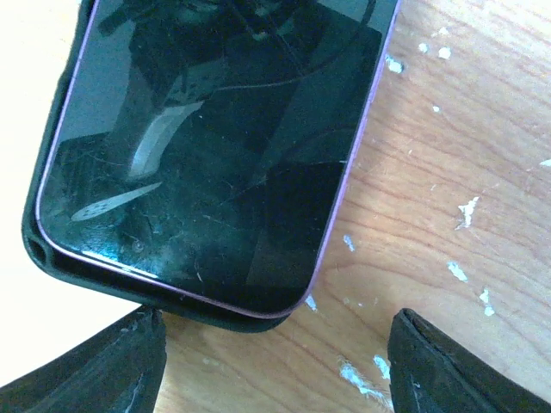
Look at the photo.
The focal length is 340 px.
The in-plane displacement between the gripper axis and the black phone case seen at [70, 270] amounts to 5 cm to the left and 2 cm up.
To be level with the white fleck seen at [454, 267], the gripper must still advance 1 cm.
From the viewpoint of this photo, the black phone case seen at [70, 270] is 9 cm away.
